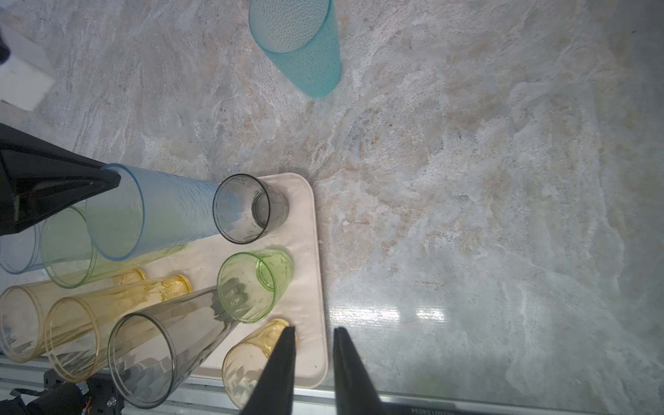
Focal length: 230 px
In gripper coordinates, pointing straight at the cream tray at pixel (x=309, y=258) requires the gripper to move down.
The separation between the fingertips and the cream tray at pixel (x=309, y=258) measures 227 millimeters.
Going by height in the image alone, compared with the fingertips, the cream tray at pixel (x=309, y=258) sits higher.
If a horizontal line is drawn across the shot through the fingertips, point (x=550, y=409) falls below it.
